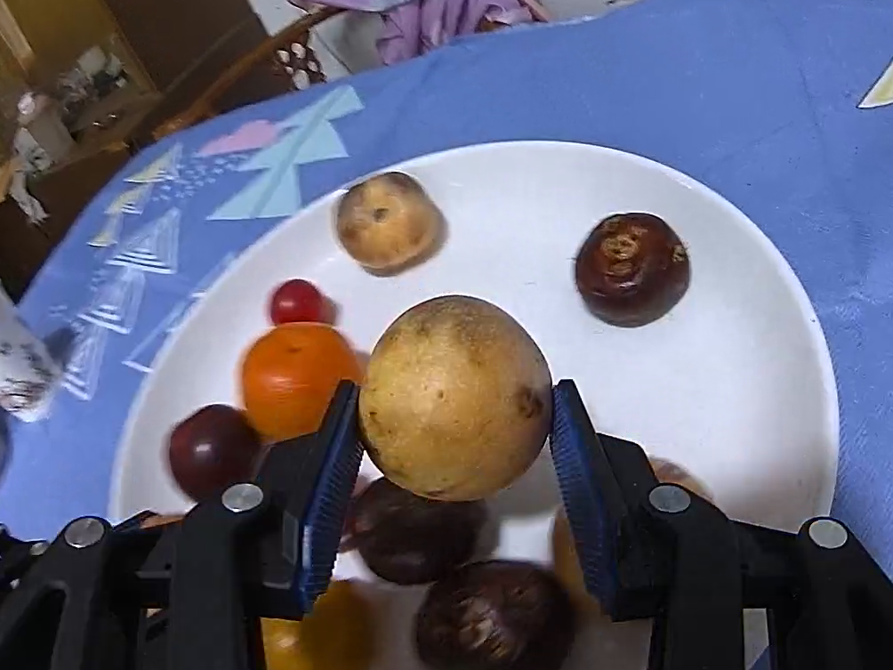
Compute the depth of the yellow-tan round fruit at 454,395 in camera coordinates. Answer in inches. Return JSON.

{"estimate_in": 4.0}

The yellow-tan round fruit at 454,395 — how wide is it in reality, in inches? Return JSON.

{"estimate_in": 1.5}

